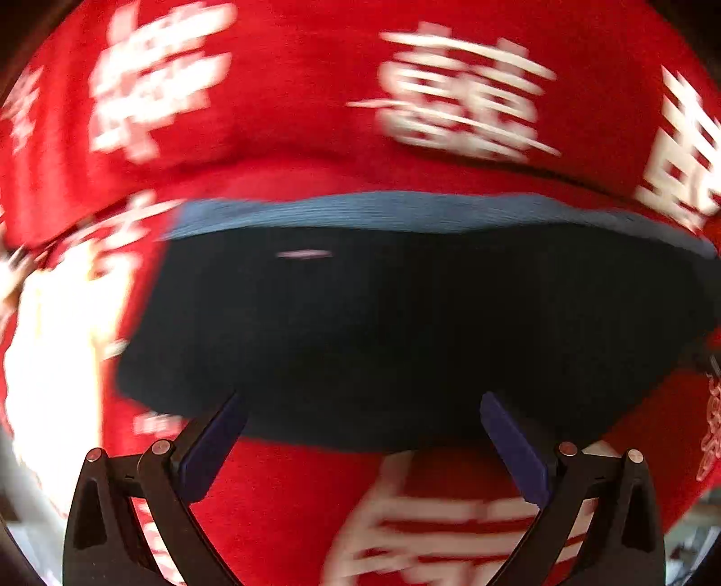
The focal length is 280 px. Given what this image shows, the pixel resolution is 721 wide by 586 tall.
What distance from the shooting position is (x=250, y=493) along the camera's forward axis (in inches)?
5.49

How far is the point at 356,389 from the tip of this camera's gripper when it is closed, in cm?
3.0

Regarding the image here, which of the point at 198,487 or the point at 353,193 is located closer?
the point at 198,487

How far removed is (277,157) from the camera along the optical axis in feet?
0.762

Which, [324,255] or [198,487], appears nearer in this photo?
[198,487]

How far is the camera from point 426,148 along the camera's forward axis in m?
0.221

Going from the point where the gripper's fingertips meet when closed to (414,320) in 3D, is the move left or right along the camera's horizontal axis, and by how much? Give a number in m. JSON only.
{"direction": "right", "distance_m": 0.032}

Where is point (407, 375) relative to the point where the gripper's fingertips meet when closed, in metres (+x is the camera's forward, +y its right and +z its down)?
(0.028, 0.026, 0.006)

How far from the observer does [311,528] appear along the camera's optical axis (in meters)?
0.130

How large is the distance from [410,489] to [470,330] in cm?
10.6

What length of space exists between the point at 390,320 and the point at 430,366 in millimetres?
37

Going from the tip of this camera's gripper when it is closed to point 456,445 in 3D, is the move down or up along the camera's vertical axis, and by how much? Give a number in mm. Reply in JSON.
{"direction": "down", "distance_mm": 48}

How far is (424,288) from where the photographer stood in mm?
178

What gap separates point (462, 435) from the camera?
144 millimetres

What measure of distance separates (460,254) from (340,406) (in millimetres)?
129

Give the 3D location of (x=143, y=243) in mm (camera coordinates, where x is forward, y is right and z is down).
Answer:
(204, -215, -61)

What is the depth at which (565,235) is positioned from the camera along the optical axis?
181mm

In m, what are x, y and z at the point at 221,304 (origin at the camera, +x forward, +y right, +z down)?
(0.173, -0.098, 0.000)

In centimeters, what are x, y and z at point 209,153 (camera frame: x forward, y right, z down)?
(21.3, -15.1, -15.0)

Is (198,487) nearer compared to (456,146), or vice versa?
(198,487)

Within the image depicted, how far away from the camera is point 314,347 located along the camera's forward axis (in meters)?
0.165

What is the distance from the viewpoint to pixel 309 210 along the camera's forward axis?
0.665ft

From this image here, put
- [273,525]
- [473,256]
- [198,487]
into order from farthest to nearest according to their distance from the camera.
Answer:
[473,256], [273,525], [198,487]

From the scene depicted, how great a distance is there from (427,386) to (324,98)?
23.0 cm

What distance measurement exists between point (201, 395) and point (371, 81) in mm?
262

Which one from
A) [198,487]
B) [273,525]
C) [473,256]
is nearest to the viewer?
[198,487]

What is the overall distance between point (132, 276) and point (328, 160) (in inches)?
8.51
